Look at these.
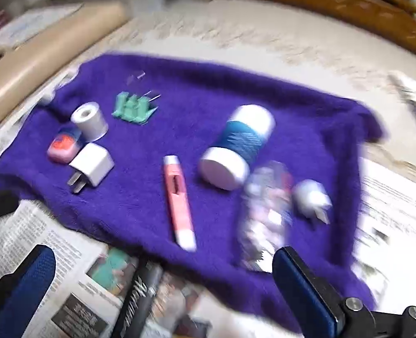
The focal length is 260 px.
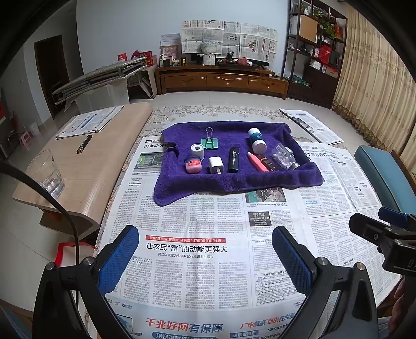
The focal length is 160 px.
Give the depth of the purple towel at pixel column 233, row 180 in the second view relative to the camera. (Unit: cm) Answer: About 29.7cm from the camera.
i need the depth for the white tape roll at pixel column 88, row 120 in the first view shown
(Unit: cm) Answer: About 23.9cm.
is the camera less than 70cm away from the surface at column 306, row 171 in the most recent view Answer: yes
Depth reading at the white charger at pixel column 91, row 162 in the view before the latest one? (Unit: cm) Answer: I'd estimate 20.9cm.
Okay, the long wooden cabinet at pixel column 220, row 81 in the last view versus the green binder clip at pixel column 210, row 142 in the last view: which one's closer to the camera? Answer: Should be the green binder clip.
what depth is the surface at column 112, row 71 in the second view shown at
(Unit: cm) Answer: It's 88.3cm away.
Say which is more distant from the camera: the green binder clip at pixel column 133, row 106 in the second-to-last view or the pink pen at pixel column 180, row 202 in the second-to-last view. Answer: The green binder clip.
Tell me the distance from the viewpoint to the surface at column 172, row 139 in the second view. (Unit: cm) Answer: Roughly 37.8cm from the viewpoint.
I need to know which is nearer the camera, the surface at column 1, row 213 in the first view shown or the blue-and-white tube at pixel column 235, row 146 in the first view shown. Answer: The surface at column 1, row 213 in the first view shown is in front.
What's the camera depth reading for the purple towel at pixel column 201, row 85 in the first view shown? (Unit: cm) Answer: Roughly 29.6cm.
